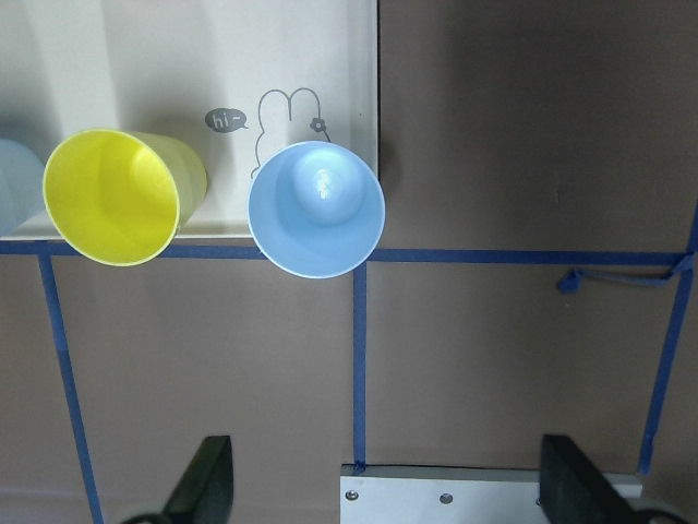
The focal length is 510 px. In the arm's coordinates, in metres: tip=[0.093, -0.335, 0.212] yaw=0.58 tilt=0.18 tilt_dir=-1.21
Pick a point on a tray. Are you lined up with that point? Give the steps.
Tray: pixel (243, 79)
Spot straight below the gripper: (381, 256)
Error right in the image ≈ -0.090 m
Error up in the image ≈ 0.126 m
Image right, in the arm's axes = (cos(yaw), sin(yaw)) = (cos(0.58), sin(0.58)) = (0.836, 0.548)
Image up, in the arm's axes = (-sin(yaw), cos(yaw)) = (-0.548, 0.836)
Move = error right * image right + error up * image up = -0.090 * (0.836, 0.548) + 0.126 * (-0.548, 0.836) = (-0.144, 0.056) m
Target = tip + move = (0.093, -0.335) + (-0.144, 0.056) = (-0.051, -0.279) m
Distance to move = sqrt((-0.144)^2 + 0.056^2) = 0.155 m
Lined up (within 0.02 m)? 0.155 >= 0.02, so no
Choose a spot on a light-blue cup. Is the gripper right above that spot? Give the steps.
Light-blue cup: pixel (20, 166)
Spot straight below the gripper: (381, 256)
Error right in the image ≈ -0.234 m
Error up in the image ≈ 0.075 m
Image right, in the arm's axes = (cos(yaw), sin(yaw)) = (cos(0.58), sin(0.58)) = (0.836, 0.548)
Image up, in the arm's axes = (-sin(yaw), cos(yaw)) = (-0.548, 0.836)
Move = error right * image right + error up * image up = -0.234 * (0.836, 0.548) + 0.075 * (-0.548, 0.836) = (-0.237, -0.066) m
Target = tip + move = (0.093, -0.335) + (-0.237, -0.066) = (-0.144, -0.401) m
Distance to move = sqrt((-0.237)^2 + (-0.066)^2) = 0.246 m
Lined up (within 0.02 m)? 0.246 >= 0.02, so no
